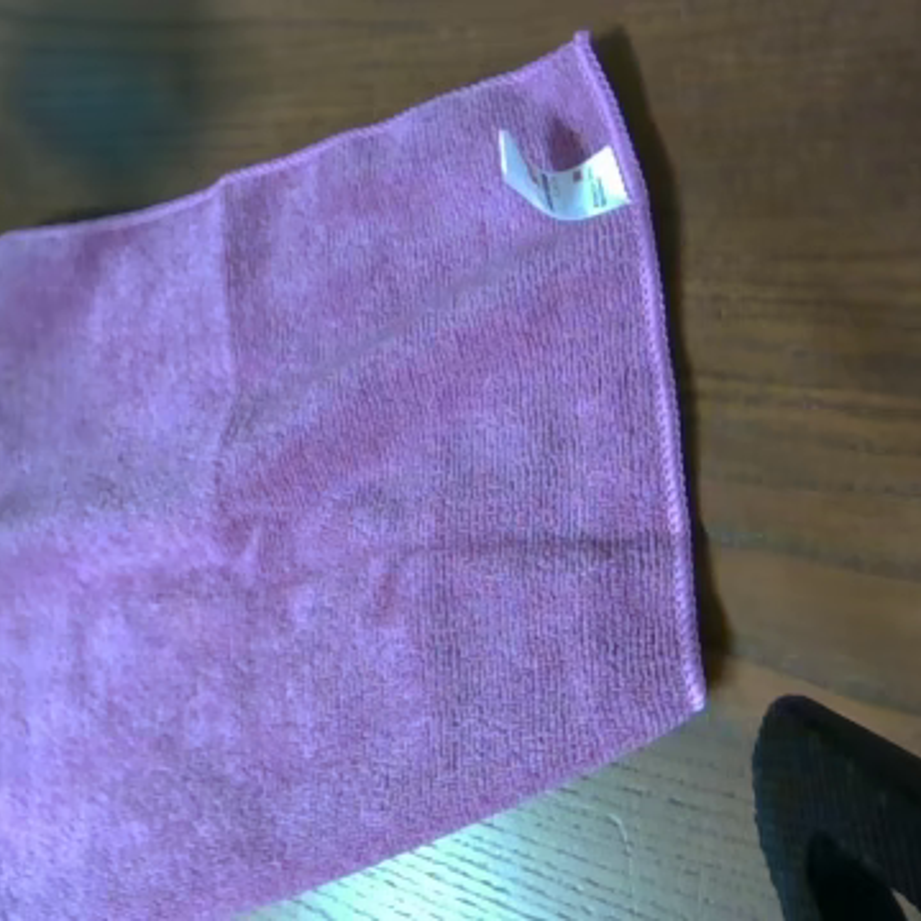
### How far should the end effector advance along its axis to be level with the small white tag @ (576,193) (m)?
0.161 metres

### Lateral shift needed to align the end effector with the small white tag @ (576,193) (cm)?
Right: 6.1 centimetres

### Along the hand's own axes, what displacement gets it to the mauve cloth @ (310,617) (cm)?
Left: 1.1 centimetres; down: 7.8 centimetres; forward: 13.8 centimetres

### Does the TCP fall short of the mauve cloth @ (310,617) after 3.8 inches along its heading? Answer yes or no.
Yes

